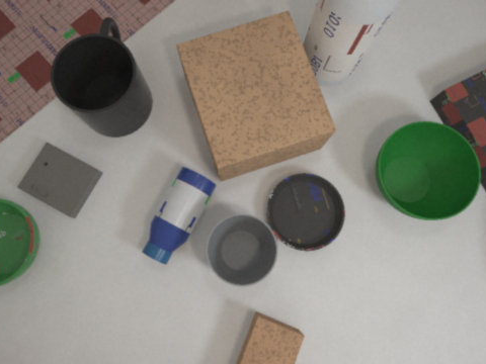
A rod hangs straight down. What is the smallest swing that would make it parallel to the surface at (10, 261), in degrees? 90
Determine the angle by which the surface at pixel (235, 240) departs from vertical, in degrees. 90
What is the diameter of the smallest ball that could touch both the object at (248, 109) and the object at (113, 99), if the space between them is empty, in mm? 45
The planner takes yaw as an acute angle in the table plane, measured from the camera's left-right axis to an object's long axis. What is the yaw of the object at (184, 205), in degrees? 63
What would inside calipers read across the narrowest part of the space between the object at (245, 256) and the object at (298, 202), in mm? 11
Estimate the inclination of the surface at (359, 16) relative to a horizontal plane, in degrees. 90
